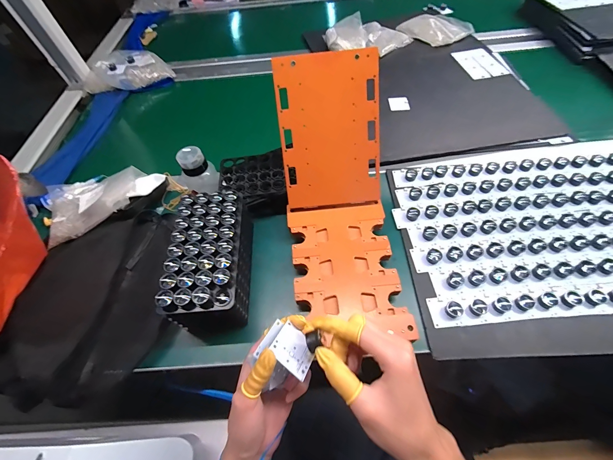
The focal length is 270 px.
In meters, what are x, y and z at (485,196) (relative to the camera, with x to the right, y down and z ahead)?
(0.334, -0.063, 0.512)

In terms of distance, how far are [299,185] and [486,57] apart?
0.689 meters

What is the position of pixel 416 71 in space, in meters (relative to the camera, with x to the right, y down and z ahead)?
(0.310, -0.448, 0.774)

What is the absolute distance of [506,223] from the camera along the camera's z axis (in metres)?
0.471

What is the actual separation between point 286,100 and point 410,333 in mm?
387

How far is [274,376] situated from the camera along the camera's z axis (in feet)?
0.920

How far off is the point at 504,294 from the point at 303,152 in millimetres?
382

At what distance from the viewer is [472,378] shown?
30.50 inches

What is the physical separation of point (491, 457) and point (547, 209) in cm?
66.8

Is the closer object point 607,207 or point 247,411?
point 247,411

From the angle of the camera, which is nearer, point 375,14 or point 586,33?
point 586,33

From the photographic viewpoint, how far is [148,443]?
1.357 feet

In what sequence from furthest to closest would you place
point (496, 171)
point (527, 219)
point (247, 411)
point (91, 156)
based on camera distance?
point (91, 156)
point (496, 171)
point (527, 219)
point (247, 411)

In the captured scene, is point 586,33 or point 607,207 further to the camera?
point 586,33

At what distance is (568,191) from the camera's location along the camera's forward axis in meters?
0.503

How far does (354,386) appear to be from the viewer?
23.2 centimetres

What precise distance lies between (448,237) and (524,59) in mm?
762

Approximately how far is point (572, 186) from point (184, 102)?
1.018 metres

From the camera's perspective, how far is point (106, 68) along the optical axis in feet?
2.610

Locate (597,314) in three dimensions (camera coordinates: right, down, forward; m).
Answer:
(0.419, 0.122, 0.395)

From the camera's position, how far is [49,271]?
1.452 ft

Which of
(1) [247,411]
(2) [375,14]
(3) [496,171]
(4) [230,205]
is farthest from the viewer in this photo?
(2) [375,14]

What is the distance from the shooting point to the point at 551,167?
1.748 ft
